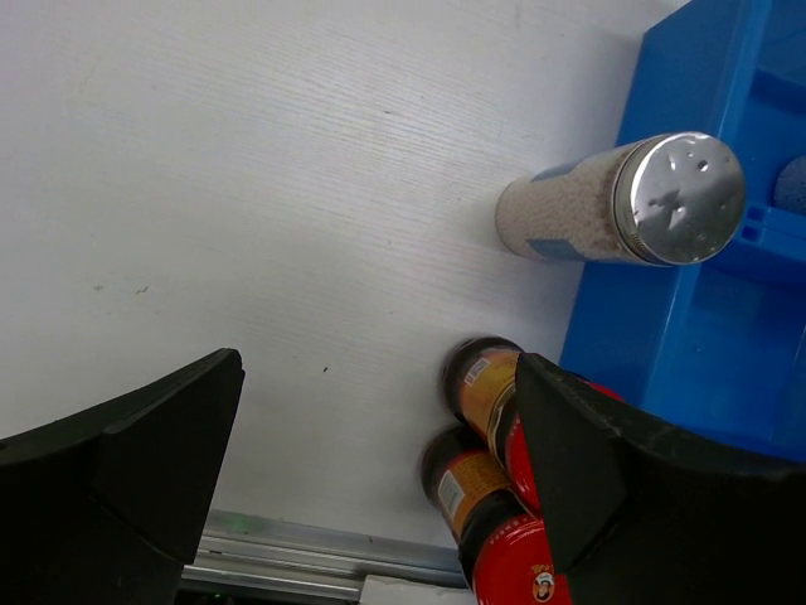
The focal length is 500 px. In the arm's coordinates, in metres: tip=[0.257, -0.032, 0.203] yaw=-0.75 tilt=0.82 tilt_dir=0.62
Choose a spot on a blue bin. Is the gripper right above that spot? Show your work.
Blue bin: at (700, 343)
Where the gripper would land: (329, 306)
Gap right in the picture ≈ 0.293 m
Gap up in the picture ≈ -0.033 m
Picture right, in the arm's axes = (cos(yaw), sin(yaw)) = (cos(-0.75), sin(-0.75)) = (0.732, -0.682)
Picture up, in the arm's axes = (-sin(yaw), cos(yaw)) = (0.682, 0.732)
Move = gap right * picture right + gap up * picture up = 0.293 * (0.732, -0.682) + (-0.033) * (0.682, 0.732) = (0.192, -0.224) m
New position = tip + move = (0.257, -0.032) + (0.192, -0.224) = (0.449, -0.256) m
Length of the move = sqrt(0.192^2 + (-0.224)^2) = 0.295 m
Lined up (within 0.02 m)? 0.295 >= 0.02, so no
